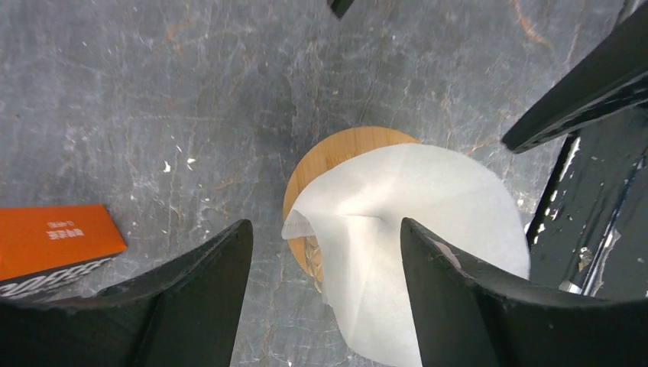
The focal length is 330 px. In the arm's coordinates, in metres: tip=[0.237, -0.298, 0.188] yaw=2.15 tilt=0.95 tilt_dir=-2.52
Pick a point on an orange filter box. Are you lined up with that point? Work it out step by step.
Orange filter box: at (59, 240)
Where the gripper would land if lowered straight down: (324, 225)
Gap right in the image ≈ -0.213 m
Gap up in the image ≈ -0.016 m
Image right, in the arm's axes = (cos(yaw), sin(yaw)) = (cos(2.15), sin(2.15)) = (-0.547, 0.837)
Image up, in the arm's axes = (-sin(yaw), cos(yaw)) = (-0.837, -0.547)
Move = gap right × image right + gap up × image up = -0.213 × (-0.547, 0.837) + (-0.016) × (-0.837, -0.547) = (0.130, -0.170) m
Target = tip + move = (0.237, -0.298) + (0.130, -0.170) = (0.367, -0.468) m
Distance to move = √(0.130² + (-0.170)²) = 0.214 m
Lined up (within 0.02 m)? 0.214 ≥ 0.02, so no
